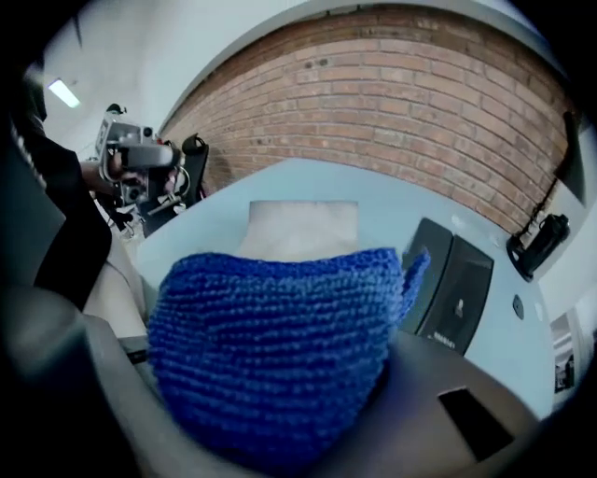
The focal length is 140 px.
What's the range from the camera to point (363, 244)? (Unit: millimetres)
About 263 millimetres
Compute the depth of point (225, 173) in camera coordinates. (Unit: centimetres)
About 127.7 centimetres
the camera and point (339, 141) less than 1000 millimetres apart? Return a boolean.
True
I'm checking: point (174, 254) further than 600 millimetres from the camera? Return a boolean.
False
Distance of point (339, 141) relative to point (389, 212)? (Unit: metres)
About 0.420 metres
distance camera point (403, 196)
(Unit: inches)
About 15.3 inches
